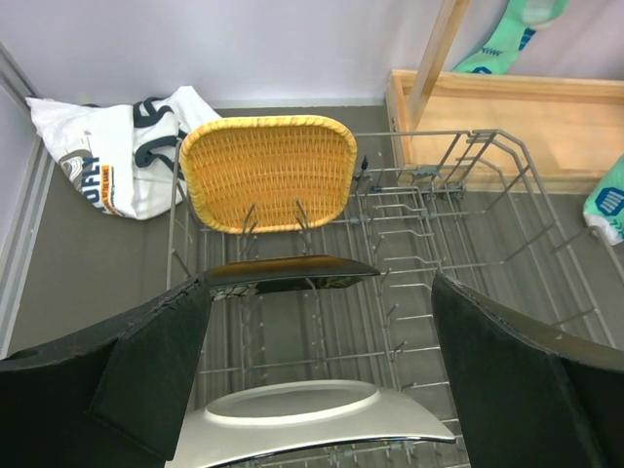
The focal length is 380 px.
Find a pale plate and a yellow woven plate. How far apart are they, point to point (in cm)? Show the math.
Pale plate: at (260, 421), depth ~ 28.2 cm
Yellow woven plate: at (263, 163), depth ~ 45.2 cm
Offset across the image ~ 22.5 cm
Depth offset = 45.2 - 28.2 = 17.0 cm
Total distance = sqrt(offset across the image**2 + depth offset**2) = sqrt(22.5**2 + 17.0**2) = 28.2 cm
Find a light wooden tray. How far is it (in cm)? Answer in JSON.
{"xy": [568, 121], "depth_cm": 75.3}
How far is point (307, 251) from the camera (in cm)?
56.6
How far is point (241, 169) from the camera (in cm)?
45.3
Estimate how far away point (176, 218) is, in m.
0.60
